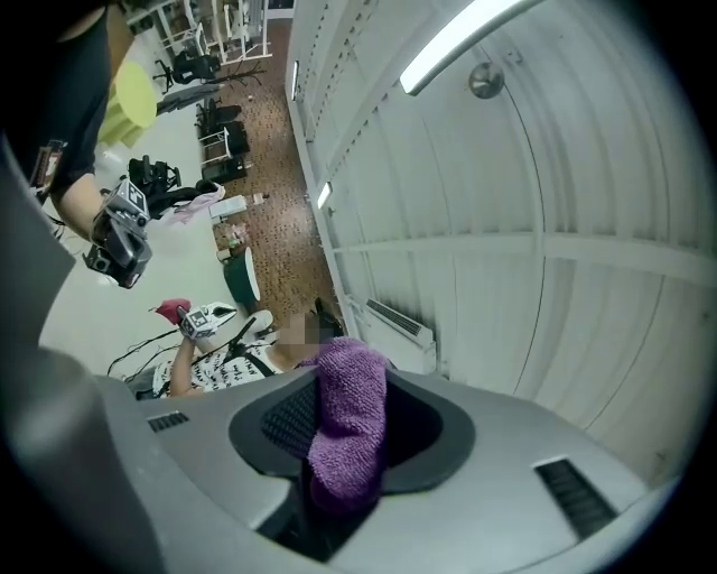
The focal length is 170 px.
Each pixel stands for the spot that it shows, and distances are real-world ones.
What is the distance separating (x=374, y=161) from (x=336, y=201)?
1.80m

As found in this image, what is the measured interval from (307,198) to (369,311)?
10.890 ft

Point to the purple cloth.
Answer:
(347, 422)

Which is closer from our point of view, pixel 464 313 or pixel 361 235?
pixel 464 313

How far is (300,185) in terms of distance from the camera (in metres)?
3.96

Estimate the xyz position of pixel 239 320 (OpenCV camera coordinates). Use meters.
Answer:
(-2.659, 0.802, 3.381)

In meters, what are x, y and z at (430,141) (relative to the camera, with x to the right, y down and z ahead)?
(0.650, -1.240, 1.132)

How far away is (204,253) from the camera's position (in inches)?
101.75

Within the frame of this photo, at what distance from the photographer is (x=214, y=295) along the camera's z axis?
2.63m

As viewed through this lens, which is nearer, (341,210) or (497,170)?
(497,170)

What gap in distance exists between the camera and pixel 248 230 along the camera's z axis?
3738mm

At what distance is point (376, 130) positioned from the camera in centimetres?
164.4

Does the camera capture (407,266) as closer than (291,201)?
Yes

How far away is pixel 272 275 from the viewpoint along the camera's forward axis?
4206 mm

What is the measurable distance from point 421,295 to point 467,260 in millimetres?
834

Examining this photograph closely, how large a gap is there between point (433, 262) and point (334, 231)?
323.1 cm

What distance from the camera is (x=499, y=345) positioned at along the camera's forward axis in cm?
115.4

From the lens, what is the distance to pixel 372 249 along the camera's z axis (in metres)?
2.72
